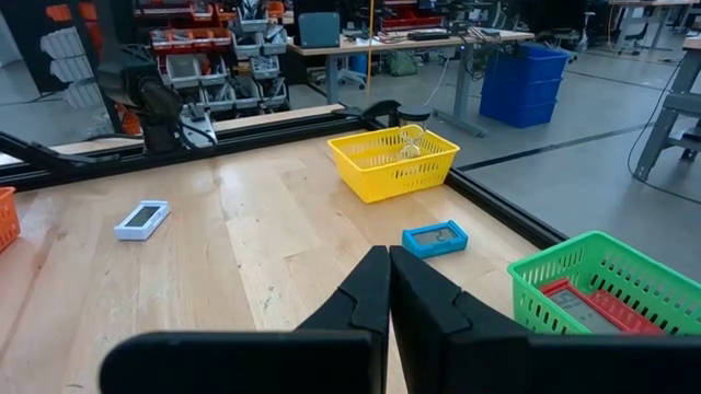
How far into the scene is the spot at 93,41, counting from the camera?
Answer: 181.5 centimetres or so.
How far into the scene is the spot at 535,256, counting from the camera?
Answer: 28.4 centimetres or so.
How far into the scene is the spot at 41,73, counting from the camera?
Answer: 329.0 centimetres or so.
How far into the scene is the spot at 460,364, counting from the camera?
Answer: 5.2 centimetres or so.
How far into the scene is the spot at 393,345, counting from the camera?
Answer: 29.0 centimetres or so.
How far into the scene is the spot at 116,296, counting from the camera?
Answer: 33.5 centimetres or so.
